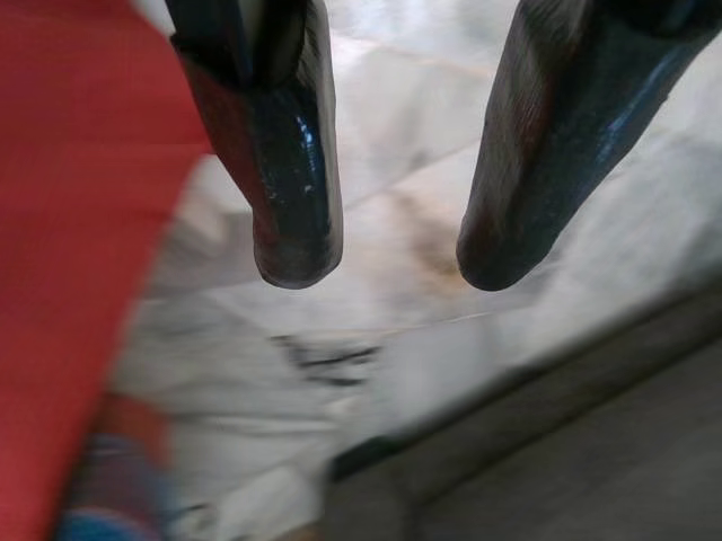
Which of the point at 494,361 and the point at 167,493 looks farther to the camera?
the point at 494,361

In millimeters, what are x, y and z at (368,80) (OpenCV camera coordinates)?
(6, -291, 659)

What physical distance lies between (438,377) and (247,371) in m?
0.386

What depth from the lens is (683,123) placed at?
0.806 metres

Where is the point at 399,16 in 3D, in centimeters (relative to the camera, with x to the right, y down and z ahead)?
(5.1, -37.2, 63.0)

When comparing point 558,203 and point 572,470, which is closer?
point 558,203

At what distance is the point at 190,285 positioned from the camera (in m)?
0.738

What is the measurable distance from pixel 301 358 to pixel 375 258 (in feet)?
0.781

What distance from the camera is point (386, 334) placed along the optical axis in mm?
856

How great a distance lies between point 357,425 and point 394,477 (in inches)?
5.41

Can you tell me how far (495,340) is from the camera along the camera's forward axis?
92.0 centimetres

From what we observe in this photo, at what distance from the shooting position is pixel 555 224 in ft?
0.233

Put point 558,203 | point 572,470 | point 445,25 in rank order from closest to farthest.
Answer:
point 558,203
point 445,25
point 572,470

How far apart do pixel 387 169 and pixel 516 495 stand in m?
0.606

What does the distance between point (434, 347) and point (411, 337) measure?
0.197 ft

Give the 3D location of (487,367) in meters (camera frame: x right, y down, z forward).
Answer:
(0.264, 0.197, 0.948)

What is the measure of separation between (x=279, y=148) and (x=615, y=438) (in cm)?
91.1

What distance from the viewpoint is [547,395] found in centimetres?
84.6

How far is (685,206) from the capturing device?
880 mm

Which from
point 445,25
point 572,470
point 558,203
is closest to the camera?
point 558,203

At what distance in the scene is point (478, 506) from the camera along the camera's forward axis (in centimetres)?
76.9

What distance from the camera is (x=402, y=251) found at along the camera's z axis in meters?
0.797

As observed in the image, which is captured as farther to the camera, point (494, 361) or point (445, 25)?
point (494, 361)
